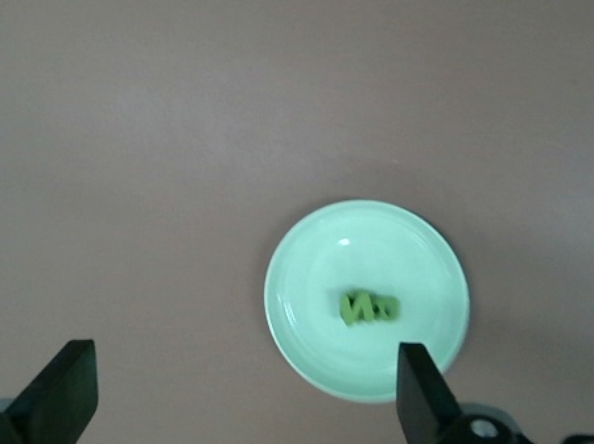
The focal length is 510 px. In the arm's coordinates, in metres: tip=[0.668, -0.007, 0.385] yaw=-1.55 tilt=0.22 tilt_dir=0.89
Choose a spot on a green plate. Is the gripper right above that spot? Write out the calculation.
Green plate: at (372, 245)
Going straight down, the gripper lands at: (331, 254)
Error right in the picture ≈ 0.044 m
Error up in the picture ≈ 0.009 m
Picture right, in the arm's axes = (cos(yaw), sin(yaw)) = (cos(-1.55), sin(-1.55)) = (0.021, -1.000)
Picture up, in the arm's axes = (-sin(yaw), cos(yaw)) = (1.000, 0.021)
Move = error right * picture right + error up * picture up = 0.044 * (0.021, -1.000) + 0.009 * (1.000, 0.021) = (0.010, -0.044) m
New position = tip + move = (0.668, -0.007) + (0.010, -0.044) = (0.678, -0.051) m
Distance to move = sqrt(0.010^2 + (-0.044)^2) = 0.045 m
Lined up (within 0.02 m)? 0.045 >= 0.02, so no
